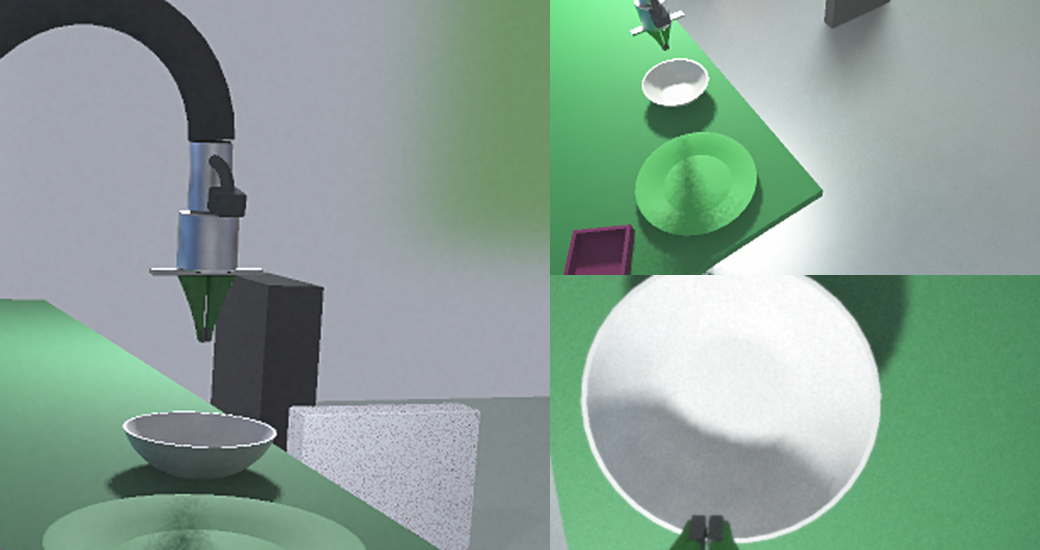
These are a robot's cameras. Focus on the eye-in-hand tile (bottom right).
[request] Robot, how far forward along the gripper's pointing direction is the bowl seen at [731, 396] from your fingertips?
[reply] Approx. 0.134 meters.
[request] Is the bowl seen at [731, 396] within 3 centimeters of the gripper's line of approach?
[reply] Yes
